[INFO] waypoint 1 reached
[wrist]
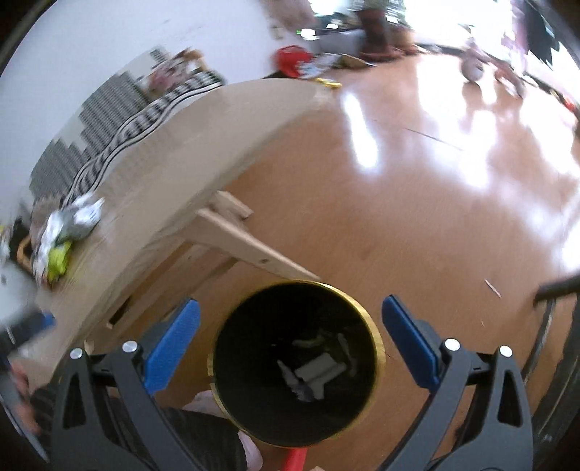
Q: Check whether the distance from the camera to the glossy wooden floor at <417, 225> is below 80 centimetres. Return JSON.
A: {"result": true}
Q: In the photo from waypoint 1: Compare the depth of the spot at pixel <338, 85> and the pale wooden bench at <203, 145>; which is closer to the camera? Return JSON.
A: {"result": "pale wooden bench at <203, 145>"}
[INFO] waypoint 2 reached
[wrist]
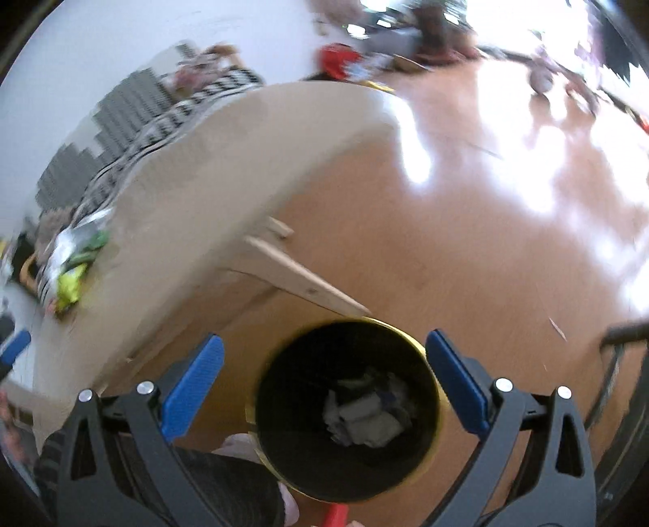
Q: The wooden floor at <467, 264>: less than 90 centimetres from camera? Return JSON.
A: {"result": true}
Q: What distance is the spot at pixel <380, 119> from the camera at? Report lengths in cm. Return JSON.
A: {"result_cm": 21.9}
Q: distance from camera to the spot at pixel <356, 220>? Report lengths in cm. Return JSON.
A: {"result_cm": 76.0}
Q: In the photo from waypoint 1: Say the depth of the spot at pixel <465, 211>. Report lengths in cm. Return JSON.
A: {"result_cm": 54.6}
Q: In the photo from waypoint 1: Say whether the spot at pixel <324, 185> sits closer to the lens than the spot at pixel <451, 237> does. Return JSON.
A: {"result": false}
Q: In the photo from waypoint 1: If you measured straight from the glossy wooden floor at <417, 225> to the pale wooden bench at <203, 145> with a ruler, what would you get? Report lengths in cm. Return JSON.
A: {"result_cm": 59.1}
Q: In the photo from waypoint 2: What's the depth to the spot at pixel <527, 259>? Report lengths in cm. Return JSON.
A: {"result_cm": 50.9}
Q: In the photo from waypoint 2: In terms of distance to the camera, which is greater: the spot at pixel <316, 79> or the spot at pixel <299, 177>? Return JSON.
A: {"result": "spot at pixel <316, 79>"}
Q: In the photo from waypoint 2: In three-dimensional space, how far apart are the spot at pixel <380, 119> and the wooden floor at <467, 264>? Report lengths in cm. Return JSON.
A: {"result_cm": 48.7}
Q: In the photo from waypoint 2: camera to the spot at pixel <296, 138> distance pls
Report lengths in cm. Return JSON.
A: {"result_cm": 25.3}
